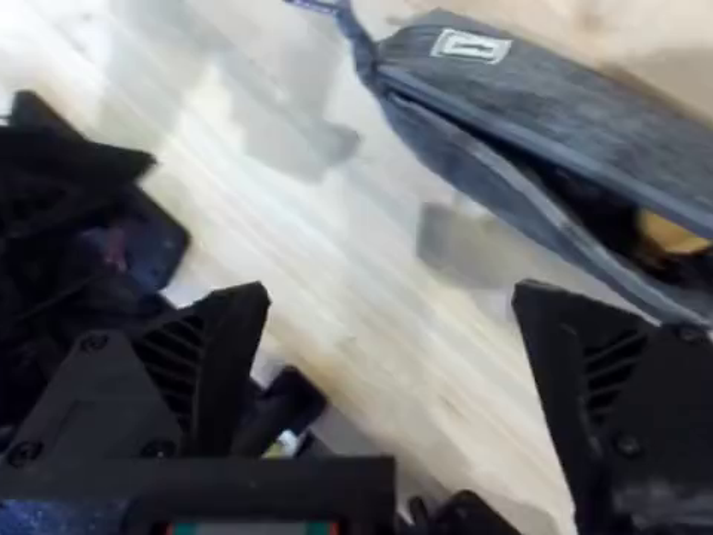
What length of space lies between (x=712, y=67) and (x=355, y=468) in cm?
29.0

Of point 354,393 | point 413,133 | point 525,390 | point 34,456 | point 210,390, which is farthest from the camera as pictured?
point 354,393

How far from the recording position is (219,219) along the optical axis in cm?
44.0

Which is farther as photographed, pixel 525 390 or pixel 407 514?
pixel 407 514

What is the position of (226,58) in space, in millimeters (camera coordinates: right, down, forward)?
(-93, -150, 393)

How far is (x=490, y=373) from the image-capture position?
381mm

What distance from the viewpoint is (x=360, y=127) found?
366 millimetres

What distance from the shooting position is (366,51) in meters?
0.27

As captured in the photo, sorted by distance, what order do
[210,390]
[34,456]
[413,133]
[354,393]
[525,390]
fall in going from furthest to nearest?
[354,393], [525,390], [413,133], [210,390], [34,456]

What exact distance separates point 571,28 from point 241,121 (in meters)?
0.23

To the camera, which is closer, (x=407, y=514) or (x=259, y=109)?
(x=259, y=109)

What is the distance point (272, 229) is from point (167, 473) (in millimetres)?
328

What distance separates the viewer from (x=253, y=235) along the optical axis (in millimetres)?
431

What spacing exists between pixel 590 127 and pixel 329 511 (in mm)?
211

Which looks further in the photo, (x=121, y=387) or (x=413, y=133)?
(x=413, y=133)

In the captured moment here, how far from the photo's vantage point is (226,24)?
15.14 inches

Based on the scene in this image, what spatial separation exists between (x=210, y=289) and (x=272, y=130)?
0.15 metres

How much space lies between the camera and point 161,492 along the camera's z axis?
0.10 meters

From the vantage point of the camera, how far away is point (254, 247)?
1.422 feet

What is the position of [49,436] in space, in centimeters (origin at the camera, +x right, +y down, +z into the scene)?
(-6.3, 3.5, 11.6)

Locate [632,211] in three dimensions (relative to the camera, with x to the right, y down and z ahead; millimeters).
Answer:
(149, -30, 286)

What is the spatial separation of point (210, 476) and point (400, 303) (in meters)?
0.30

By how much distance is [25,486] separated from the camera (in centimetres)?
10.4
